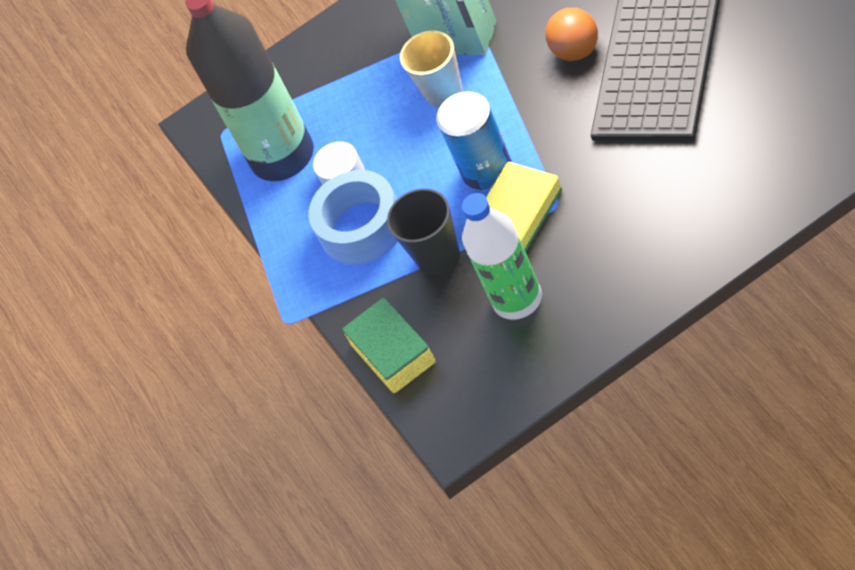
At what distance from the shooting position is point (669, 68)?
2.931 m

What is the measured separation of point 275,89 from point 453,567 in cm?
90.5

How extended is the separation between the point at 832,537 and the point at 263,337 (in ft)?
3.293

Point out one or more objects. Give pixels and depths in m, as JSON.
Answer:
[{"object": "cup", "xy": [425, 230], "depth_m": 2.884}, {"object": "ball", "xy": [572, 34], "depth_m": 2.950}]

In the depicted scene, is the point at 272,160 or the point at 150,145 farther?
the point at 150,145

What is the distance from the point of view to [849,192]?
277.5cm

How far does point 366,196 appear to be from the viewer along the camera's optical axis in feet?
9.686

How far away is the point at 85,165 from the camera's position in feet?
13.600

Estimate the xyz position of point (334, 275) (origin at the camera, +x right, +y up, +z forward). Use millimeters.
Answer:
(-115, 12, 2916)

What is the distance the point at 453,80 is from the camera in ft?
9.791

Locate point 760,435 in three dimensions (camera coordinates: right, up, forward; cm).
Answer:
(48.9, -22.2, 347.4)

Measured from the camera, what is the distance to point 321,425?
3.701m

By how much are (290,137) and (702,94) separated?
20.38 inches

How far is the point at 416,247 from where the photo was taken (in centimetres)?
280.6

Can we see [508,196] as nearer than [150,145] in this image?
Yes

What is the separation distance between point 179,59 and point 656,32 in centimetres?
145.6

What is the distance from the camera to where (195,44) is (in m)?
2.836
